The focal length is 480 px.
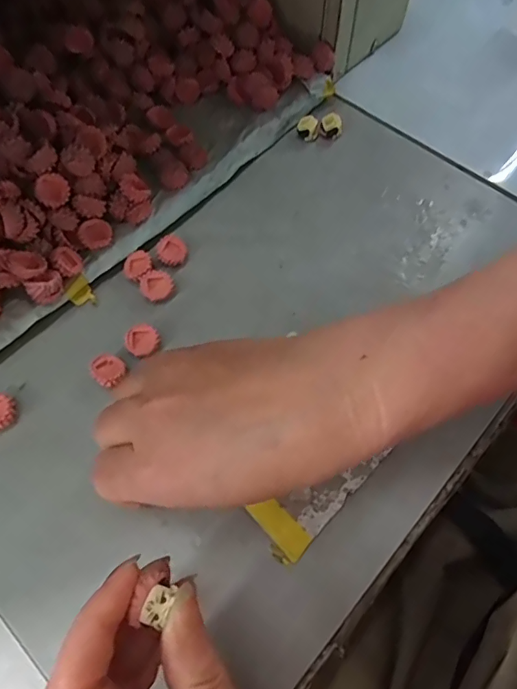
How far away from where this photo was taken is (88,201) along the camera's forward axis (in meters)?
0.299

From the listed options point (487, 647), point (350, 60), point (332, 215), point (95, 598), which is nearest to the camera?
point (95, 598)

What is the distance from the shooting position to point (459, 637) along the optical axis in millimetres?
312

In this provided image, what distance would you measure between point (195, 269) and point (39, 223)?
0.320 ft

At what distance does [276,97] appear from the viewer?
1.179 ft

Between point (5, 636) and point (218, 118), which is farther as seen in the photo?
point (218, 118)

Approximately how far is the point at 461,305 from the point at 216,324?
6.36 inches

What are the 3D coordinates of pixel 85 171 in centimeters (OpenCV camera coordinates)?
(-10.6, -10.6, 29.2)

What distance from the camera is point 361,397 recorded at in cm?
17.3

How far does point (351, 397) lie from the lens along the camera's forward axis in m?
0.174

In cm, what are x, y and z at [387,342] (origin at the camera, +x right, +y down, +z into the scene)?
(4.8, -0.1, 18.0)

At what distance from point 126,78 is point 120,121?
0.037 metres

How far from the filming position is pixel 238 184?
1.143 ft

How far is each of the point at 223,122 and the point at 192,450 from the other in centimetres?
27.0

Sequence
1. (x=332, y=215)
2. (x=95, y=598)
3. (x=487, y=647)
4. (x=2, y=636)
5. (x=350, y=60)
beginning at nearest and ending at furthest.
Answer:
(x=95, y=598)
(x=2, y=636)
(x=487, y=647)
(x=332, y=215)
(x=350, y=60)

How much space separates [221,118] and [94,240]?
5.49 inches

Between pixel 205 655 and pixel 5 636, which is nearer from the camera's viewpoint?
pixel 205 655

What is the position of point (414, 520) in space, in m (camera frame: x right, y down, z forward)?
(0.083, 0.094, 0.256)

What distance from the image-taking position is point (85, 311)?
0.307 meters

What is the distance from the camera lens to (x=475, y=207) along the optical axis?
33.9 centimetres

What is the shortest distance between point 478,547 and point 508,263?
0.217 m

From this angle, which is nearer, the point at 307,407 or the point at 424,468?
the point at 307,407

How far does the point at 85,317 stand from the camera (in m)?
0.305
